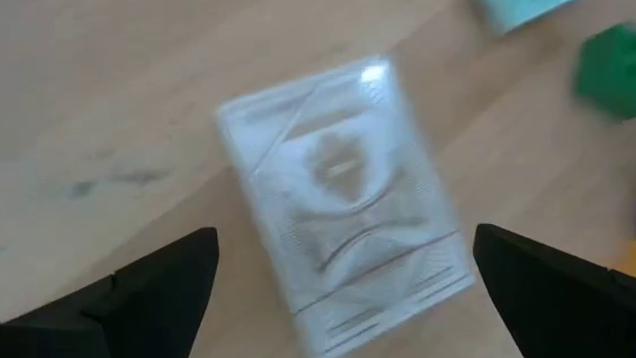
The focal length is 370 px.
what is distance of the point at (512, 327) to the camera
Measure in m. Estimated at 0.092 m.
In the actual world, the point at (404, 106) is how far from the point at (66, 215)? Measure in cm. Roughly 13.2 cm.
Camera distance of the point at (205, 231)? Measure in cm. Depth: 10.1 cm.
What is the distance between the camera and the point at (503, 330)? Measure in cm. About 15.0 cm from the camera.
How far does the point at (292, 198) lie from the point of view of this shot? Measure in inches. Around 5.3 in.
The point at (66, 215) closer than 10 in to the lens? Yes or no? Yes
